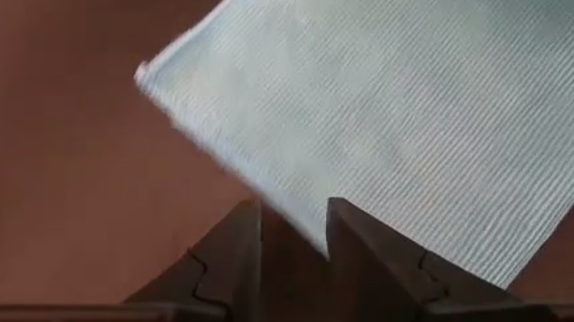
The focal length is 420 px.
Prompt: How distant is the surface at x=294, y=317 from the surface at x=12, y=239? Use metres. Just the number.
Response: 0.116

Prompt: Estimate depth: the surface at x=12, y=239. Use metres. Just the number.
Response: 0.162

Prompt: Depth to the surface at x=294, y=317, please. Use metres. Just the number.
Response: 0.161

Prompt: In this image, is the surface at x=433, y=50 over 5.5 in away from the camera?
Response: Yep.

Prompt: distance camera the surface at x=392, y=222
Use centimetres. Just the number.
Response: 16.8

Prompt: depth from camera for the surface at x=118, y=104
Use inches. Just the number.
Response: 6.8

